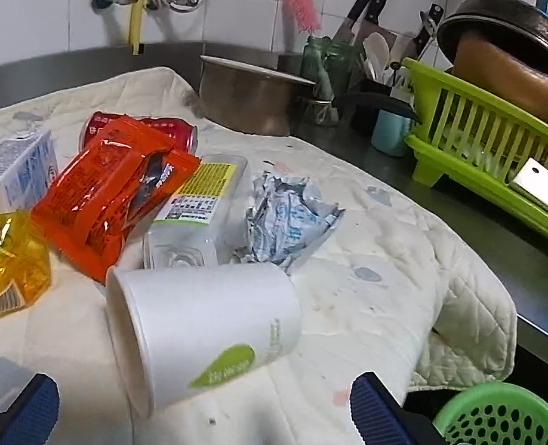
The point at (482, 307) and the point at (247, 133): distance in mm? Close to 388mm.
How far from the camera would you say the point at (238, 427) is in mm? Roughly 160mm.
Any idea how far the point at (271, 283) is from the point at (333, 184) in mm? Around 274mm, point to point.
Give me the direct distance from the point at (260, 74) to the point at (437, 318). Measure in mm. The distance is about 385mm.
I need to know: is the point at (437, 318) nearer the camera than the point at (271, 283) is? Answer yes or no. no
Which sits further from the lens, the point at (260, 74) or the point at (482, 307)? The farther one is the point at (260, 74).
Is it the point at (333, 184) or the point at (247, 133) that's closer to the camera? Pretty sure it's the point at (333, 184).
